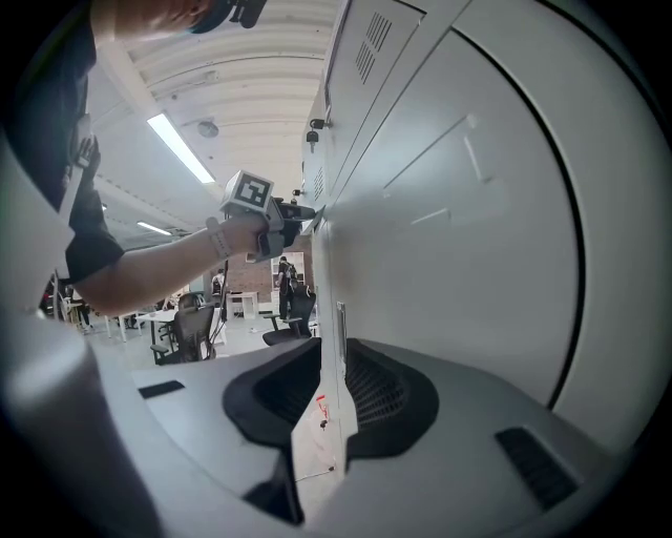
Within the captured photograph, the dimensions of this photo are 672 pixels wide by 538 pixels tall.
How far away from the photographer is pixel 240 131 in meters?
1.340

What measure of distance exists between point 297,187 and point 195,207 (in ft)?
7.537

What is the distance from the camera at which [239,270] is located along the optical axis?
172.17 inches

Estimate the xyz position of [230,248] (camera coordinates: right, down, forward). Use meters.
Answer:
(-0.178, -0.025, 0.242)

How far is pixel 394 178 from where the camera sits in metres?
0.088

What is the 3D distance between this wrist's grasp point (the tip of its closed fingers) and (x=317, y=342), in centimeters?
0.8

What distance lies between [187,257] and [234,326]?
4223 millimetres

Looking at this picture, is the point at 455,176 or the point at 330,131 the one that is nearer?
the point at 455,176

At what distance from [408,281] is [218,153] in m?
2.616

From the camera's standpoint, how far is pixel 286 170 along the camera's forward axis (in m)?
2.269

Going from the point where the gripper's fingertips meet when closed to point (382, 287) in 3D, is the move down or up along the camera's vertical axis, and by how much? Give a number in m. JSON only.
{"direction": "up", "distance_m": 0.035}

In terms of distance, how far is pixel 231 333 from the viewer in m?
2.933

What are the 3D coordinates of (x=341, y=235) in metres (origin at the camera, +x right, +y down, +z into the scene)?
(0.009, -0.036, 0.208)

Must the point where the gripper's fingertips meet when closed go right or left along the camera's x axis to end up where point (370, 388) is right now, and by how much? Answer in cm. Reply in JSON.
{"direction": "right", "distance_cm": 2.8}

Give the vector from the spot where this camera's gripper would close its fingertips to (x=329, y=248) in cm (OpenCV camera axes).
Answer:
(-0.4, -8.0, 18.9)

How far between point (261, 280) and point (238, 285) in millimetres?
756

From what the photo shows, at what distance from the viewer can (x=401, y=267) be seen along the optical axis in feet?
0.290

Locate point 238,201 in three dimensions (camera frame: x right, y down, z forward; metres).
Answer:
(-0.156, -0.100, 0.225)

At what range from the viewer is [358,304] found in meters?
0.161

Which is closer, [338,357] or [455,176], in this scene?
[455,176]

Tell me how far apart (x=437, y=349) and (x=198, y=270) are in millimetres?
302

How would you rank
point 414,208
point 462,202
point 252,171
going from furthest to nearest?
point 252,171
point 414,208
point 462,202

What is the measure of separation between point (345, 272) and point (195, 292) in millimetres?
1621

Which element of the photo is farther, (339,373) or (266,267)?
(266,267)

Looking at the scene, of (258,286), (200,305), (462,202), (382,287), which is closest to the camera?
(462,202)

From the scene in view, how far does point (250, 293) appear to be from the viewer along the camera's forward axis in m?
4.274

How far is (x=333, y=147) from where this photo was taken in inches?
8.94
